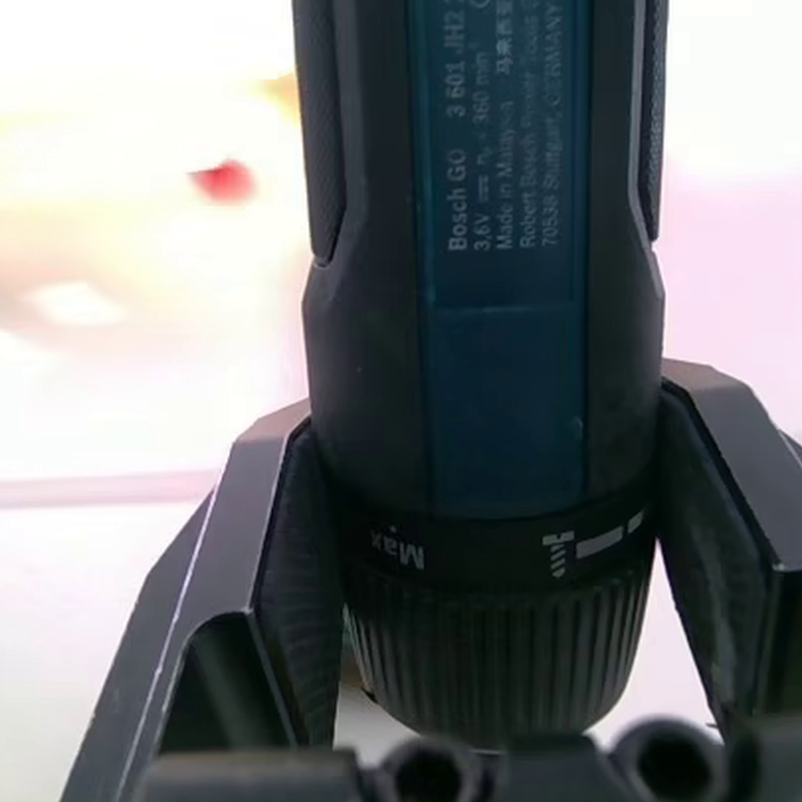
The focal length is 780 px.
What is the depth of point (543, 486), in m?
0.07
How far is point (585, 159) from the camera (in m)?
0.06
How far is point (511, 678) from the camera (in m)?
0.08
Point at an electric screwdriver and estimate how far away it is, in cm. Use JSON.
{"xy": [480, 26], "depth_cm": 6.0}
